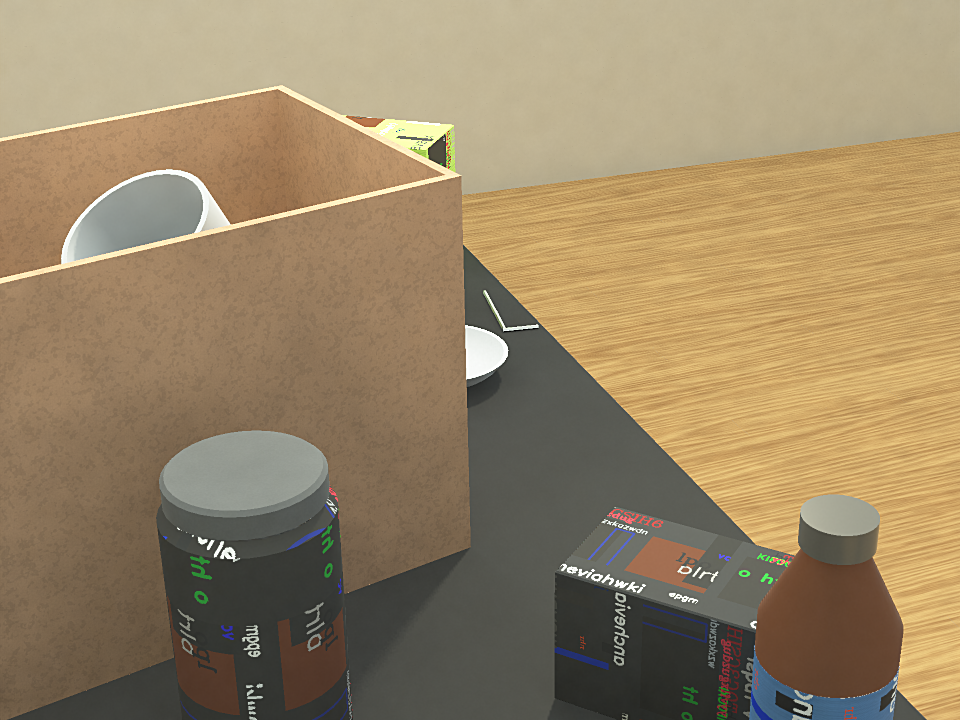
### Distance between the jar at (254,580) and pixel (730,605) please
21.2 centimeters

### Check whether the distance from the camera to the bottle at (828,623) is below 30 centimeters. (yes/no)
No

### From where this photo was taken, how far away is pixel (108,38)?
311.0 centimeters

